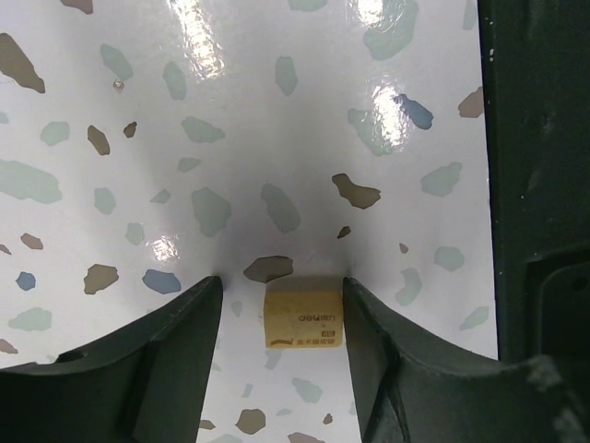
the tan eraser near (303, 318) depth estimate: 14.4 cm
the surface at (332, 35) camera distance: 11.0 cm
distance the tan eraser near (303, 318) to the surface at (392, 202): 5.7 cm
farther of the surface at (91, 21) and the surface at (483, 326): the surface at (483, 326)
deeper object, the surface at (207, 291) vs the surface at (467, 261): the surface at (467, 261)
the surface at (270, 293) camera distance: 15.2 cm
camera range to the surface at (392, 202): 13.5 cm
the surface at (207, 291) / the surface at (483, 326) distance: 12.5 cm
